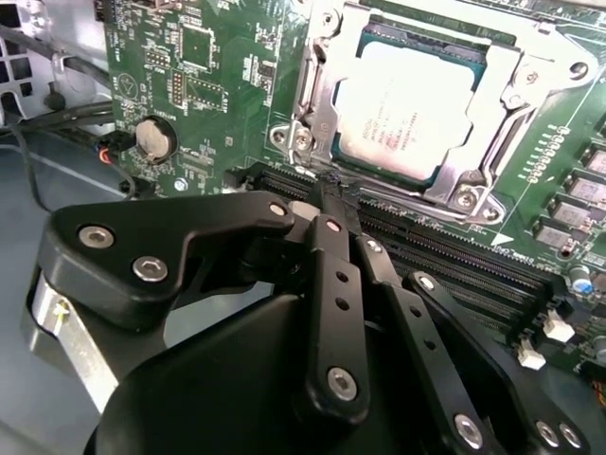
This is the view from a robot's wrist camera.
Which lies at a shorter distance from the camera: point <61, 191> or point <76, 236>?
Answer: Going with point <76, 236>.
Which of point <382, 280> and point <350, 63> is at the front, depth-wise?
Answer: The nearer one is point <382, 280>.
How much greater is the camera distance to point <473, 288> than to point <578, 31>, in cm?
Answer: 5.7 centimetres farther.
